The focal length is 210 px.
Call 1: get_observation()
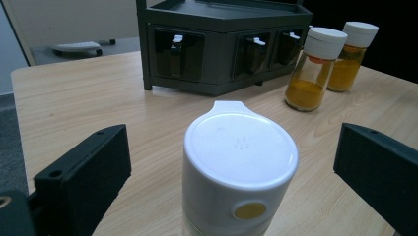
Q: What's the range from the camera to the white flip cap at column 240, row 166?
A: 10.7 centimeters.
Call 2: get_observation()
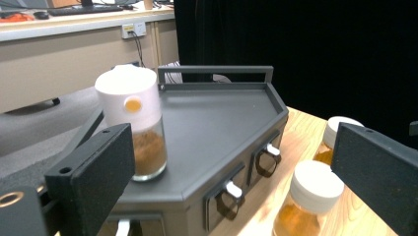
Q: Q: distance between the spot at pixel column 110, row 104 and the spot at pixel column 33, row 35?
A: 132.1 centimeters.
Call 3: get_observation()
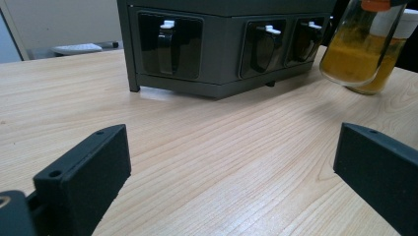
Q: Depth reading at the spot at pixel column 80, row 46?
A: 154.3 centimeters.
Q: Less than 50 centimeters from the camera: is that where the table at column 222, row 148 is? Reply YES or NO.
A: YES.
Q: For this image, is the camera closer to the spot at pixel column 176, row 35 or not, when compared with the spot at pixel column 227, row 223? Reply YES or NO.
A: NO.
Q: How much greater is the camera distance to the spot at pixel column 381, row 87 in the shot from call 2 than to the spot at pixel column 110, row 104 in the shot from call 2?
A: 55.6 centimeters.
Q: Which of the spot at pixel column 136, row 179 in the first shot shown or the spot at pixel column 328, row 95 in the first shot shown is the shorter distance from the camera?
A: The spot at pixel column 136, row 179 in the first shot shown.
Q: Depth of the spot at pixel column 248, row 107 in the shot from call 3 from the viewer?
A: 33.1 centimeters.
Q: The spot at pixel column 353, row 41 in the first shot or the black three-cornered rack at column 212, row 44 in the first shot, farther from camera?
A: The spot at pixel column 353, row 41 in the first shot.
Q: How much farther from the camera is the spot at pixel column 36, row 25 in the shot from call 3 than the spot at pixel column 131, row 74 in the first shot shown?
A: 75.3 centimeters.
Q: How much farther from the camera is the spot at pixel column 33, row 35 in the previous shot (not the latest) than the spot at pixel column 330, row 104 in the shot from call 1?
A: 71.2 centimeters.
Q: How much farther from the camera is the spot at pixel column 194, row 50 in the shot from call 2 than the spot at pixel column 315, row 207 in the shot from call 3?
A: 140.4 centimeters.
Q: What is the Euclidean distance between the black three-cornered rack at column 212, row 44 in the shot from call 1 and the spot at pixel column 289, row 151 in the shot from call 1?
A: 28.6 centimeters.
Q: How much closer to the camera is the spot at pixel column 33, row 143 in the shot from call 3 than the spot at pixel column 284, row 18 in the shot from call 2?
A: 78.6 centimeters.
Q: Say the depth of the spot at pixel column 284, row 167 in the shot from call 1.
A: 10.9 centimeters.
